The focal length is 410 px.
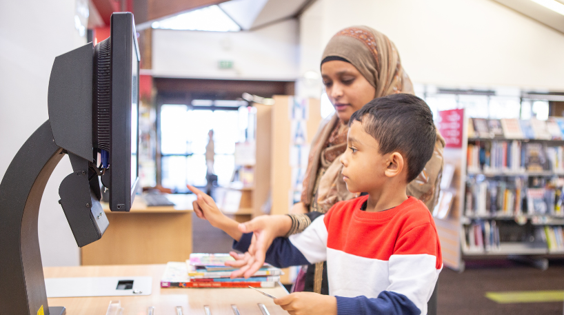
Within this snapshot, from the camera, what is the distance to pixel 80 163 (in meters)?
0.77

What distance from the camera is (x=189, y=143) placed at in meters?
9.23

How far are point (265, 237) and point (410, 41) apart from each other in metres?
4.62

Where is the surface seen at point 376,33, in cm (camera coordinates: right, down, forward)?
(29, -37, 123)

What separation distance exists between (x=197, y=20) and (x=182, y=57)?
0.78 m

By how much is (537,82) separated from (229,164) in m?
6.84

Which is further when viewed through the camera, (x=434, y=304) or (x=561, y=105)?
(x=561, y=105)

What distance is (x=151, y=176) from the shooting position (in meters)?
6.75

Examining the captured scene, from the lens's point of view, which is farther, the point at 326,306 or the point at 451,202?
the point at 451,202

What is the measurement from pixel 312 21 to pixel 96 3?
4820mm

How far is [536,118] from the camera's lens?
4.71 metres

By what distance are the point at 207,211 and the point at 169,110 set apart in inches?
330

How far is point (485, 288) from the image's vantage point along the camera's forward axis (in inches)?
152

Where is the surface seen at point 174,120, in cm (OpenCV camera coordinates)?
(-238, -83, 909)

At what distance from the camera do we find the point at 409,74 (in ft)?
17.4

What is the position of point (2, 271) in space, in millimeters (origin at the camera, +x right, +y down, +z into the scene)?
(-526, 214, 770)

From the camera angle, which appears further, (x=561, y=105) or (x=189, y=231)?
(x=561, y=105)

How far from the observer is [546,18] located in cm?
207

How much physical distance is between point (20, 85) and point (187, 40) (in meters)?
6.39

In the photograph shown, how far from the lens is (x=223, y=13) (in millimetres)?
7867

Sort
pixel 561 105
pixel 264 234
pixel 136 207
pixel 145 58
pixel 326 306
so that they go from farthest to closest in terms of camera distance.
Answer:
pixel 145 58, pixel 561 105, pixel 136 207, pixel 264 234, pixel 326 306

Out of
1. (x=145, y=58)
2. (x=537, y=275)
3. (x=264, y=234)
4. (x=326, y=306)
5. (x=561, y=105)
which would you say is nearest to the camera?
(x=326, y=306)

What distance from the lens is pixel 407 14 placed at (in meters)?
4.20
